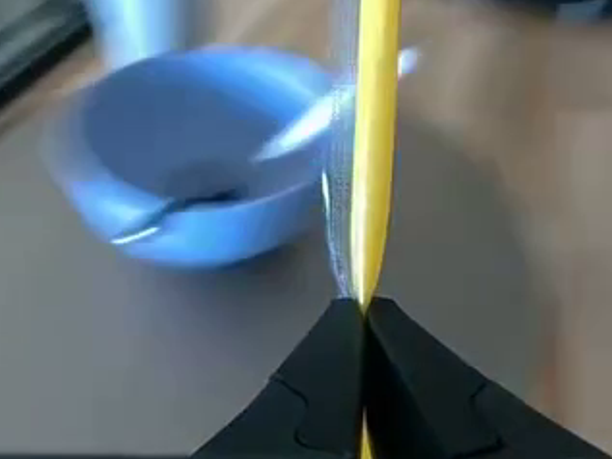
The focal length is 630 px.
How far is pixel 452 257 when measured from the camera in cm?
38.2

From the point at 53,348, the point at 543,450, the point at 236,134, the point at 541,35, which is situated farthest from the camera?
the point at 541,35

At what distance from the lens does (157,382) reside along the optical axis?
30.9cm

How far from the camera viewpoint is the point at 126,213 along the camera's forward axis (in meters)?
0.292

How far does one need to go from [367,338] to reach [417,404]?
0.82 inches

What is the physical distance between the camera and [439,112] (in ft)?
1.666

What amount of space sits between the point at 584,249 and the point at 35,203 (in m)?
0.351

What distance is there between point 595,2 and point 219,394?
607 millimetres

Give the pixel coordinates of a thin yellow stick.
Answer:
(365, 103)

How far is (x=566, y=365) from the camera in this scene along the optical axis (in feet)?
1.071

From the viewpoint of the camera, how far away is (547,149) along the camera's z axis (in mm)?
477

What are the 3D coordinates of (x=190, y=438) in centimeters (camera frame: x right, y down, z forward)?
(-5.3, 9.6, 28.8)

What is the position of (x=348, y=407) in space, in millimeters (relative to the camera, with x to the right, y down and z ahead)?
(5, 19, 68)

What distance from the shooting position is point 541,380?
0.319m

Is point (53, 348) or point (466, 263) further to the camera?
point (466, 263)

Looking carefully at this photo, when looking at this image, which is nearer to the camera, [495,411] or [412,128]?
[495,411]

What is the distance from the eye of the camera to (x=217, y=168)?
1.355 ft

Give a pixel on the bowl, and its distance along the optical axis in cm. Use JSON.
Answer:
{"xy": [205, 180], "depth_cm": 40.6}
